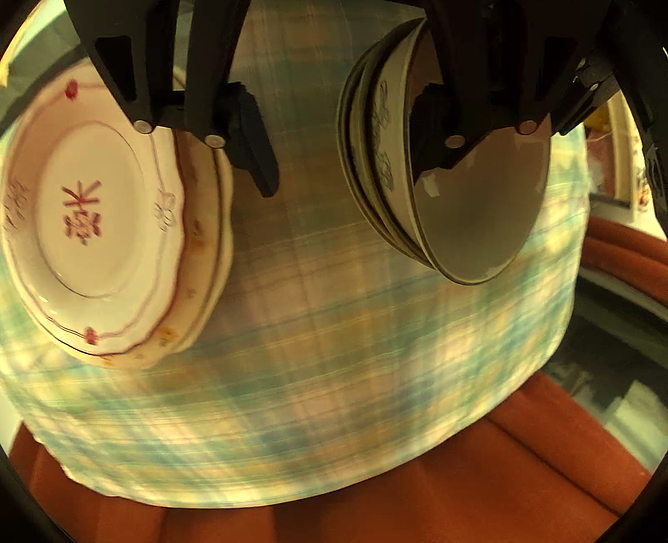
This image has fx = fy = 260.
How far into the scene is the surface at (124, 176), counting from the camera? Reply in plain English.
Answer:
The depth is 10.4 cm.
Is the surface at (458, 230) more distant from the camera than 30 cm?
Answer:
no
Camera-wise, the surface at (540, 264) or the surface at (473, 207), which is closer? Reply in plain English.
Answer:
That's the surface at (473, 207).
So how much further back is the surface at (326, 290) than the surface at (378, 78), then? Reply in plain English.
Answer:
11.6 cm.
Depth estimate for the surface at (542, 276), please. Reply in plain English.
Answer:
About 28.5 cm from the camera.
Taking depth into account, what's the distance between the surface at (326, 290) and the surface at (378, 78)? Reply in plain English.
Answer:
About 14.7 cm apart.
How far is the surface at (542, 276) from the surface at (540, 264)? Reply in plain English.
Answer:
roughly 2.7 cm
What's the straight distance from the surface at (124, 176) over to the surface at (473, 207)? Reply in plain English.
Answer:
Somewhere around 20.2 cm.
